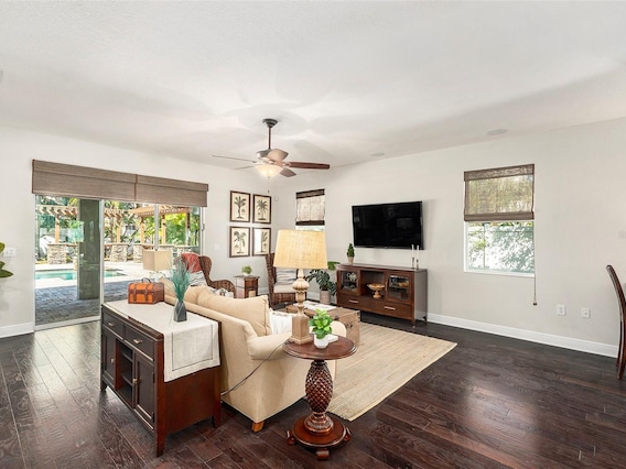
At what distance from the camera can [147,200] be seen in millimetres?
5524

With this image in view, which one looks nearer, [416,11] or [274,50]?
[416,11]

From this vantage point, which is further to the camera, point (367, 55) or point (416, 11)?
point (367, 55)

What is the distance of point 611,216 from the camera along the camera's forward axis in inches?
154

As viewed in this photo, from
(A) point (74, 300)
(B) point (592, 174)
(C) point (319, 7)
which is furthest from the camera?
(A) point (74, 300)

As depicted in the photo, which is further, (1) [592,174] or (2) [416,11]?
(1) [592,174]

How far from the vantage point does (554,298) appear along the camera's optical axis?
427 centimetres

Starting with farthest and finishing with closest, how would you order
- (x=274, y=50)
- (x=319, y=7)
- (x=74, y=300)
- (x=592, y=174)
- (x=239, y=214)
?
(x=239, y=214) > (x=74, y=300) > (x=592, y=174) > (x=274, y=50) > (x=319, y=7)

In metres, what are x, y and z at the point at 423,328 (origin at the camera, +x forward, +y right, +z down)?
(4.93, 1.67, 1.43)

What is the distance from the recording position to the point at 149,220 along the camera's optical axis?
18.6ft

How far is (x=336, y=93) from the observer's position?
10.4 feet

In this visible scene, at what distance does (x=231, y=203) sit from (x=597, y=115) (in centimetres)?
591

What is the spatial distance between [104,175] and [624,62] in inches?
248

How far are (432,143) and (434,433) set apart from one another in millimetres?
3923

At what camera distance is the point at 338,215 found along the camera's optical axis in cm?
655

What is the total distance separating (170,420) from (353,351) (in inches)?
50.2

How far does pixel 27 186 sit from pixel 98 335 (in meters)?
2.29

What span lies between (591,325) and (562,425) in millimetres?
2205

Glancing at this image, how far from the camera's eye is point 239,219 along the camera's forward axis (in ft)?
23.1

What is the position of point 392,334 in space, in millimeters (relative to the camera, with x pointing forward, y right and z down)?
(4596, 1126, 1410)

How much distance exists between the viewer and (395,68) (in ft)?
8.96

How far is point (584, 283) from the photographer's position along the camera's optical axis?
407 centimetres

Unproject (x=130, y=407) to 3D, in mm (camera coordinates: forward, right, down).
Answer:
(2314, -1327, 1261)
